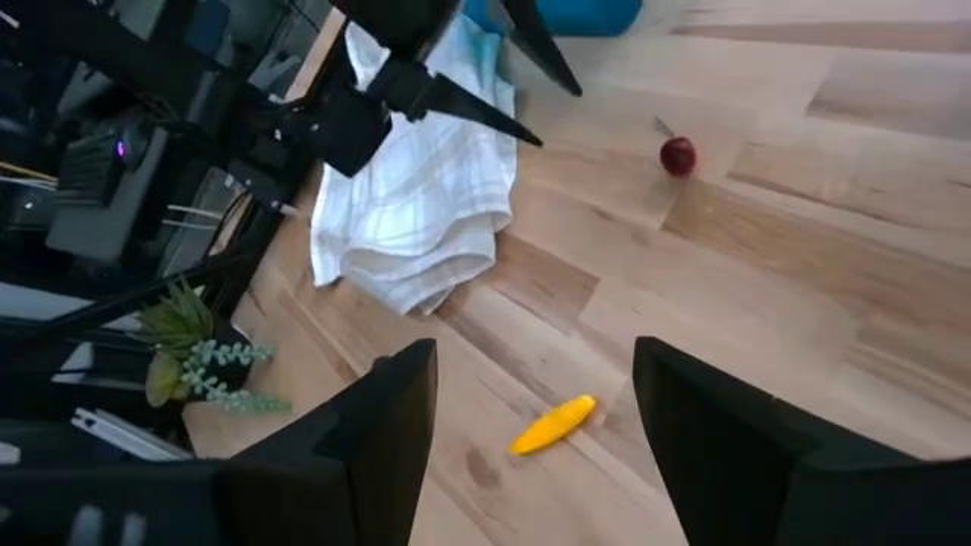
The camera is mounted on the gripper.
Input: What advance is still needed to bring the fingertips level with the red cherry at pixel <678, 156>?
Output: Approximately 208 mm.
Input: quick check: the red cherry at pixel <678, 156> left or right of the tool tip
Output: My answer: right.
